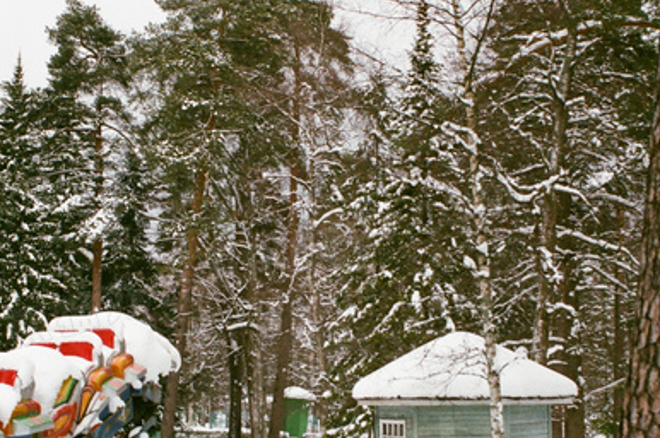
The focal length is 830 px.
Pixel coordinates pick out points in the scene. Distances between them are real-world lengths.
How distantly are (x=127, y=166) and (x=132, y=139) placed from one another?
59.7 inches

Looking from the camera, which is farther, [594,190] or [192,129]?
[192,129]

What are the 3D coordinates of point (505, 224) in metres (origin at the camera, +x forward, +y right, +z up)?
(20.61, 4.29, -0.16)

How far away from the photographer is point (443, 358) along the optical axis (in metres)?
12.7

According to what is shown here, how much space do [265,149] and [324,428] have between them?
889 centimetres

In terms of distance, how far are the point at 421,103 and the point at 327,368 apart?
8.74 m

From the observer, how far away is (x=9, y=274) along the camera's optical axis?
2602 cm

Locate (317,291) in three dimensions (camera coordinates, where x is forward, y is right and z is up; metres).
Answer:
(24.71, -0.40, -2.18)

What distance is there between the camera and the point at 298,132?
25581 mm

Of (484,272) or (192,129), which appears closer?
(484,272)

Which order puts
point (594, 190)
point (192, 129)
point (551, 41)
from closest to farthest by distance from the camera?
point (551, 41), point (594, 190), point (192, 129)

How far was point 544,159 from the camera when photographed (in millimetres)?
19028

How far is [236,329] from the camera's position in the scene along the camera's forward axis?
98.1 ft

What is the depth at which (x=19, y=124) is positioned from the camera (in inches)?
1154

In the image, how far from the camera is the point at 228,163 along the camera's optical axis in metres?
26.3

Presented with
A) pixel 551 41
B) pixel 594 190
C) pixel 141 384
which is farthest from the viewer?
pixel 594 190

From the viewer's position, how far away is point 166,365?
39.1ft

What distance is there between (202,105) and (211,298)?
6803mm

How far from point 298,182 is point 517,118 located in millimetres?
8087

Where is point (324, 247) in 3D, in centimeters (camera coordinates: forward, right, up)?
(2511, -20, -87)

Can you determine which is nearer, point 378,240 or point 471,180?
point 471,180

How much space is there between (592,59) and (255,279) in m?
14.1

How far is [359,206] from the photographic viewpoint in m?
22.0
